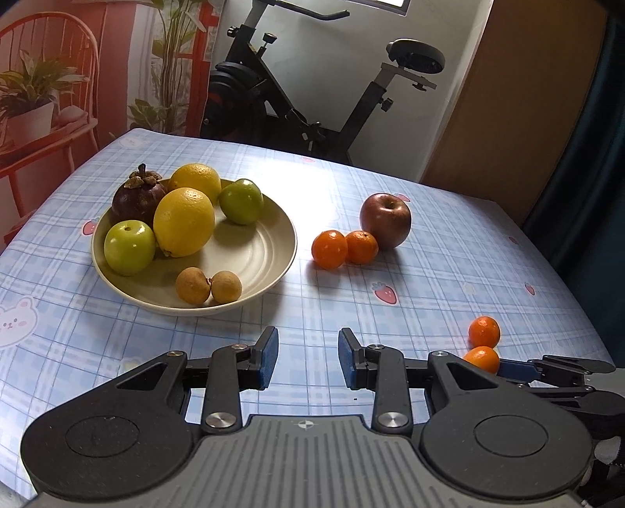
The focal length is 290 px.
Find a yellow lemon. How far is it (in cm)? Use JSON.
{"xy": [185, 214], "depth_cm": 21.8}
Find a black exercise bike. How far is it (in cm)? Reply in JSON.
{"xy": [241, 83], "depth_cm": 99.0}
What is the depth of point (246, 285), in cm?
24.2
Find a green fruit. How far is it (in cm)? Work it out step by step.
Position in the image: (239, 198)
Edges: (231, 183), (253, 222)
Size in pixels = √((253 − 231)² + (222 − 183)²) = 45 px
Actual size ≈ 4.6 cm
Distance = focal length × actual size / size in pixels = 290 × 4.6 / 45 = 29.6 cm
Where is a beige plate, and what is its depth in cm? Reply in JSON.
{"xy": [259, 253], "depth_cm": 27.8}
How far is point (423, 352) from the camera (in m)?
0.245
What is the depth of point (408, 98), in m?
1.083
